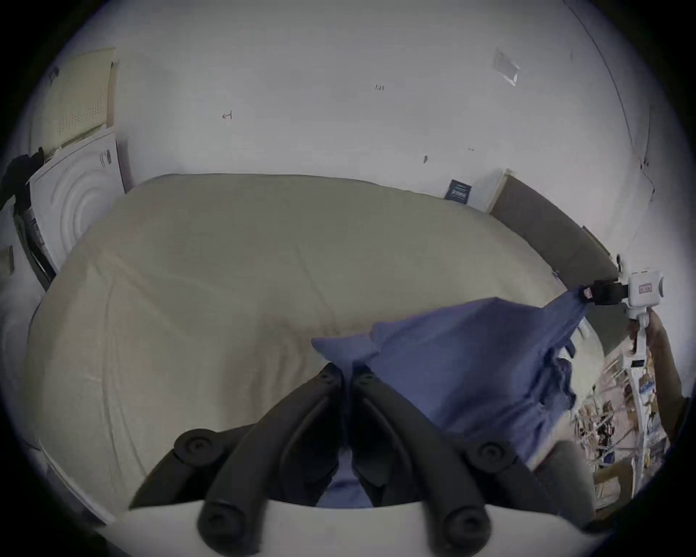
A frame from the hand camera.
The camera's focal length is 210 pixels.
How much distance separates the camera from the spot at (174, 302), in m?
0.266
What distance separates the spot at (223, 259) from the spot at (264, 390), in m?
0.265
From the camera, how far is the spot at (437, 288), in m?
0.436
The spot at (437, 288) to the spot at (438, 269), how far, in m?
0.076
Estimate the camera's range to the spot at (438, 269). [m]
0.490
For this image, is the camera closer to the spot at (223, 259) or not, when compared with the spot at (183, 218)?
yep
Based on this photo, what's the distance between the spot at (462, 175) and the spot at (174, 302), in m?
1.382
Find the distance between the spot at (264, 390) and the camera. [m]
0.225
